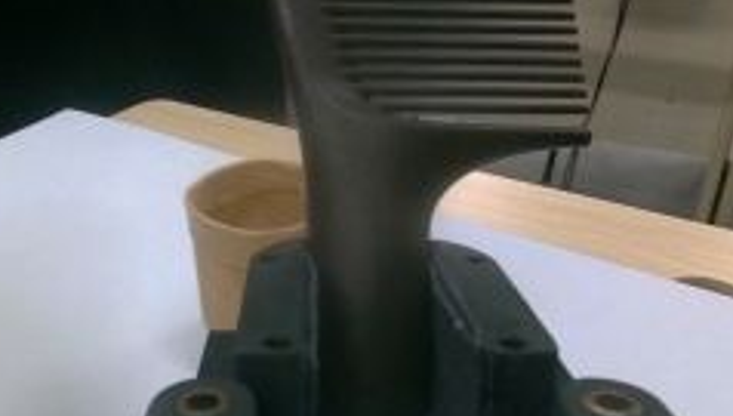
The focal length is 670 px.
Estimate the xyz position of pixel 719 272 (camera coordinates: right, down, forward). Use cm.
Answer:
(19.7, 3.7, 39.3)

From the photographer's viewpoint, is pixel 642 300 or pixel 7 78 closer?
pixel 642 300

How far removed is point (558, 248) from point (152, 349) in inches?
8.91

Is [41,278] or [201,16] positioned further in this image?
[201,16]

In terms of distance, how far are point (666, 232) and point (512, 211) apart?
94 mm

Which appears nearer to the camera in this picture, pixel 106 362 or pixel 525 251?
pixel 106 362

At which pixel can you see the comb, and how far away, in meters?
[423, 26], 0.086 meters

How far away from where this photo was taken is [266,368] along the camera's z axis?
0.241 ft

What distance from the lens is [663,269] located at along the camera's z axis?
1.306 ft

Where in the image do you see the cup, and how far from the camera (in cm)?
[247, 235], 26.4 cm

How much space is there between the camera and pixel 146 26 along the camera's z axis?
60.79 inches

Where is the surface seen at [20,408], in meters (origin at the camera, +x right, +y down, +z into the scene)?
(-0.159, 0.091, 0.287)

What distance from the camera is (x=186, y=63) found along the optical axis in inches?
60.54

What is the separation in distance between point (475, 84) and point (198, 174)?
0.429 metres

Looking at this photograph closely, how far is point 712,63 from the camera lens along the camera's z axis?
1.335 metres

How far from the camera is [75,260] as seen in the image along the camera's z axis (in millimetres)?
394

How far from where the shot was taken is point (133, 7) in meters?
1.534

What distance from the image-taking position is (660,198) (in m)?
1.738

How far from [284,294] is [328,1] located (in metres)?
0.038
